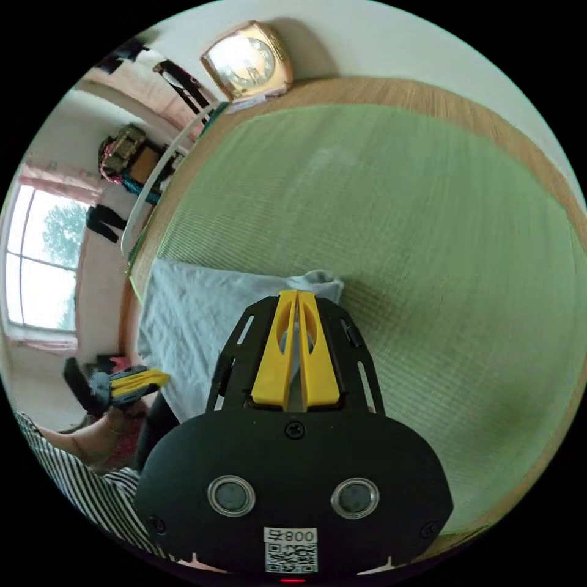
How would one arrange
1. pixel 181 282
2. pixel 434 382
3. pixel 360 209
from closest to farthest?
pixel 434 382, pixel 360 209, pixel 181 282

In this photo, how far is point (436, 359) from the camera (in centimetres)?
18.0

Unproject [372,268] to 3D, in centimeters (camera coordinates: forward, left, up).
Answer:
(23.2, -10.7, 4.4)

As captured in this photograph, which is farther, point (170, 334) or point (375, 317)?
point (170, 334)

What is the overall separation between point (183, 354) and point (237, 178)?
0.462 meters

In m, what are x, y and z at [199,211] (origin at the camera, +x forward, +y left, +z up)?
(0.430, 0.292, 0.261)

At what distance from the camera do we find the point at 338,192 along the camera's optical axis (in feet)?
0.873

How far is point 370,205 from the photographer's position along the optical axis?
9.49 inches

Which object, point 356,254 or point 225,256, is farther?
point 225,256

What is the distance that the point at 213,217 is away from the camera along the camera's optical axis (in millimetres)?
393

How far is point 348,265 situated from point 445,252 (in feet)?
0.490

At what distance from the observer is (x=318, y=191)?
282 mm

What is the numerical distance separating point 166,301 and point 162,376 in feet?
0.641

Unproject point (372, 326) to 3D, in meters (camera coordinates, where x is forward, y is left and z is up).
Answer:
(0.222, -0.102, -0.037)

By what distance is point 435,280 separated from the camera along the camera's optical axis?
0.633 feet

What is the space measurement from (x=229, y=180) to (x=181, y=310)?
0.370 meters

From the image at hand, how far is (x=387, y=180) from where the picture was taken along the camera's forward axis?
231 mm

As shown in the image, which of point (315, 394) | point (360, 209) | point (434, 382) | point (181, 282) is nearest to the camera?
point (315, 394)

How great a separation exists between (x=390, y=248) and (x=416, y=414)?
24.1 cm

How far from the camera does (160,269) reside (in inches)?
14.83

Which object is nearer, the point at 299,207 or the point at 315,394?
the point at 315,394

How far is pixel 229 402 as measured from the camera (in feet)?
0.185

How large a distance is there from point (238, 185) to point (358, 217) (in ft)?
1.061
